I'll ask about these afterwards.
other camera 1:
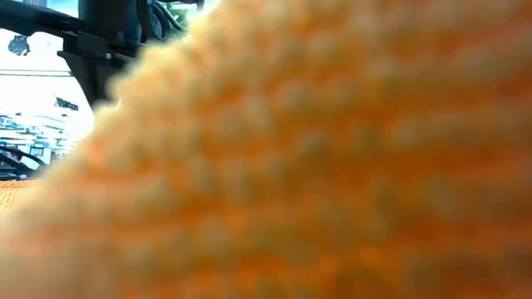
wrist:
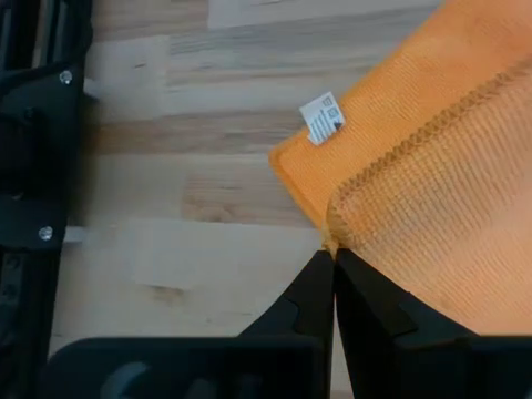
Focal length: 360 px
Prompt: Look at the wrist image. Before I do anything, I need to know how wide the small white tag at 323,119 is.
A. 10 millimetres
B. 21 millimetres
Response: B. 21 millimetres

